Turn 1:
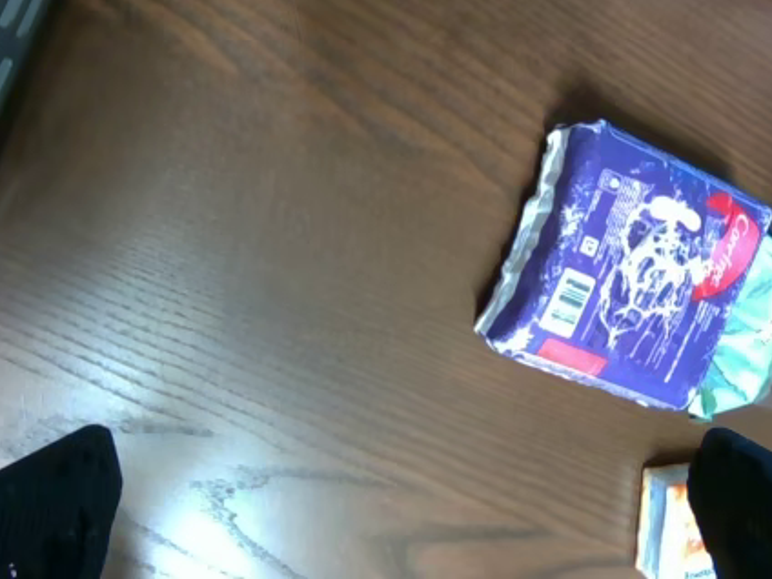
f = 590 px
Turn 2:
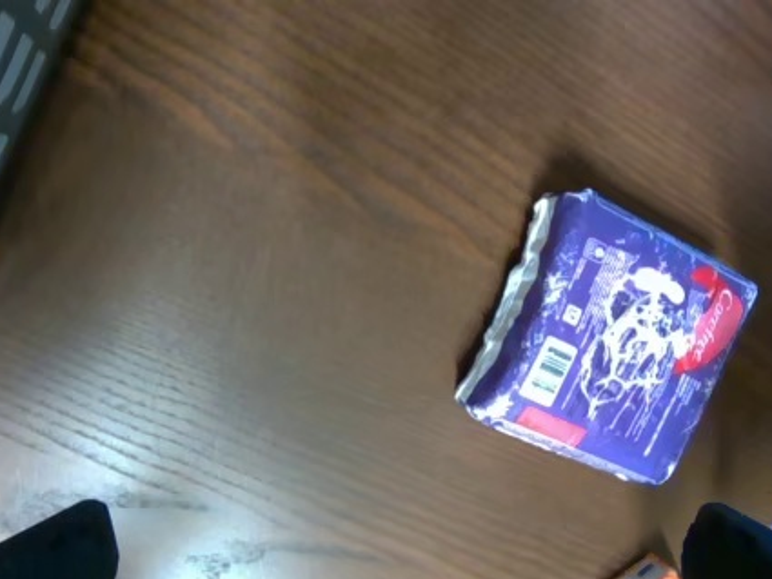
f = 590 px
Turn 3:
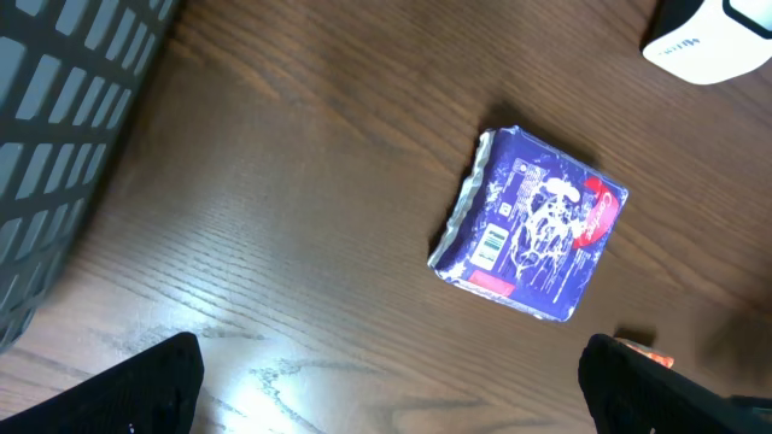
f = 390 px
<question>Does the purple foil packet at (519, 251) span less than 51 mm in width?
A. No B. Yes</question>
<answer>A. No</answer>
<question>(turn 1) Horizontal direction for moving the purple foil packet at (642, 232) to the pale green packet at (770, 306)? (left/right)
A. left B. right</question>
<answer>B. right</answer>
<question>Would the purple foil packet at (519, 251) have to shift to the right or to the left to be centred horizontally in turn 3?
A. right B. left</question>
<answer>B. left</answer>
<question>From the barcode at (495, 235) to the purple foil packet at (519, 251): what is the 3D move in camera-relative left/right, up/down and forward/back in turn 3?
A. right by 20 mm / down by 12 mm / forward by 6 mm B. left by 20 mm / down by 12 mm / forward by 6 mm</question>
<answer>A. right by 20 mm / down by 12 mm / forward by 6 mm</answer>
